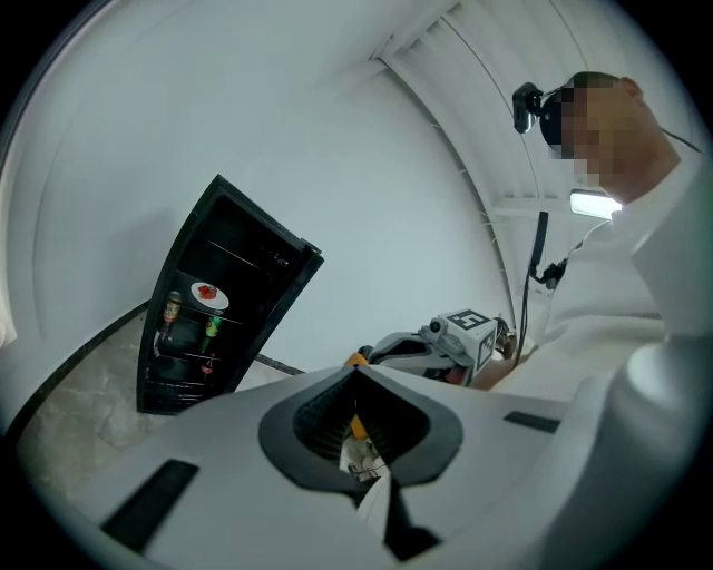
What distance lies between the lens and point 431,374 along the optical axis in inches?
7.17

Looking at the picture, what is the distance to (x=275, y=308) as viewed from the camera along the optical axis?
1.813 ft

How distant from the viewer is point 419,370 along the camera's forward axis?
0.18m

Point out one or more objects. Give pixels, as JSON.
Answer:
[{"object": "strawberries", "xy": [207, 292]}, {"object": "floor", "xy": [79, 401]}, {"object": "fridge", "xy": [235, 239]}]

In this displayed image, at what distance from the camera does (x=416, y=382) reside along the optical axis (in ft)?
0.26

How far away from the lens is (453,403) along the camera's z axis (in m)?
0.06

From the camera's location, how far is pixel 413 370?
0.18m

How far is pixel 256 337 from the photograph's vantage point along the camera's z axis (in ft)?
1.78
